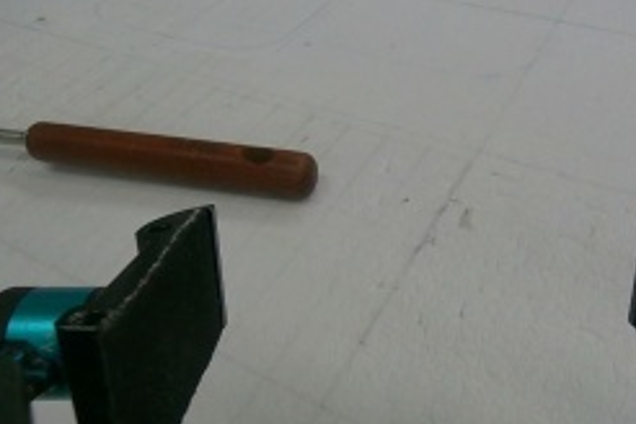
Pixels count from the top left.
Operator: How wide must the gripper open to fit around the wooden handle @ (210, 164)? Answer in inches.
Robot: 0.7 in.
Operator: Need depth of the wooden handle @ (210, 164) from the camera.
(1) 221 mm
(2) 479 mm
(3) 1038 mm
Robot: 1
